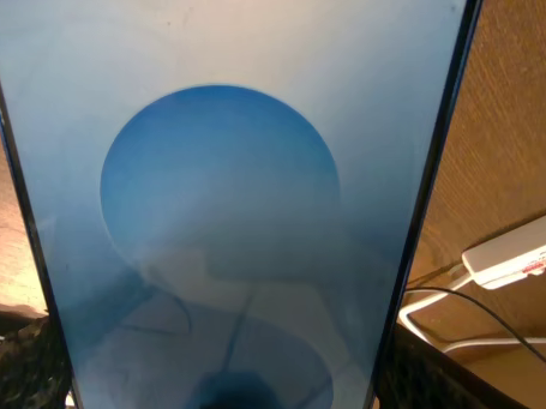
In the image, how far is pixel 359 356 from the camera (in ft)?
0.297

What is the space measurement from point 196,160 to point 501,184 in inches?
12.39

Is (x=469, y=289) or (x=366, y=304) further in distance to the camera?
(x=469, y=289)

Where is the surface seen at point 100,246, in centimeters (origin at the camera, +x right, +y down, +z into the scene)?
(-3.4, 0.8, 7.3)

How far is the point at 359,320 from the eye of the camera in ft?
0.282

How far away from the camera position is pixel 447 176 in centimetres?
30.0

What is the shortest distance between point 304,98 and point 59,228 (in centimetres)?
5.1

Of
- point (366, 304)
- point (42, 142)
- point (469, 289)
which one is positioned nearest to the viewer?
point (42, 142)

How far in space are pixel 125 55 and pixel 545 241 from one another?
397mm

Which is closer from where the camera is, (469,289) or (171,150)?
(171,150)

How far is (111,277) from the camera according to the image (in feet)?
0.252

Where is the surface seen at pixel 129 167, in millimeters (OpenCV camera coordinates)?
(-26, -7, 67)

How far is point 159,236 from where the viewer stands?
7.3 centimetres

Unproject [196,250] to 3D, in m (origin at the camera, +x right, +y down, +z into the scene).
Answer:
(-0.015, 0.009, 0.075)

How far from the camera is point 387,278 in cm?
8.2

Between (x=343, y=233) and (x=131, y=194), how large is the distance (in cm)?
4.0

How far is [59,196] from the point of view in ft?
0.223

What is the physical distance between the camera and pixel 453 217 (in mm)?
346

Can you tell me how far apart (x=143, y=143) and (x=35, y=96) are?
0.019m

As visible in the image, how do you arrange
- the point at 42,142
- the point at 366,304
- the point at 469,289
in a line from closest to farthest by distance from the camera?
the point at 42,142 < the point at 366,304 < the point at 469,289

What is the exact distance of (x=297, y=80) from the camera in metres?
0.062

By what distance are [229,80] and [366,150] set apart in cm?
2.6
